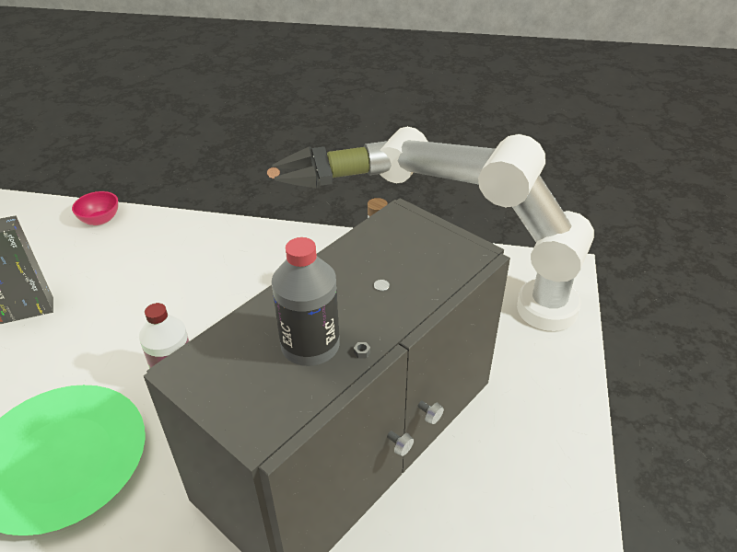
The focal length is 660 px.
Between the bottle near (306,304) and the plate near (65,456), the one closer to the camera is the bottle.
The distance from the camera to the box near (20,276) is 42.7 inches.
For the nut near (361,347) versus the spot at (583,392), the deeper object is the spot at (583,392).
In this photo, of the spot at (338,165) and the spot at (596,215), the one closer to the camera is the spot at (338,165).
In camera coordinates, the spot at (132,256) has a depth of 49.7 inches.
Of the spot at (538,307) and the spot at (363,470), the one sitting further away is the spot at (538,307).
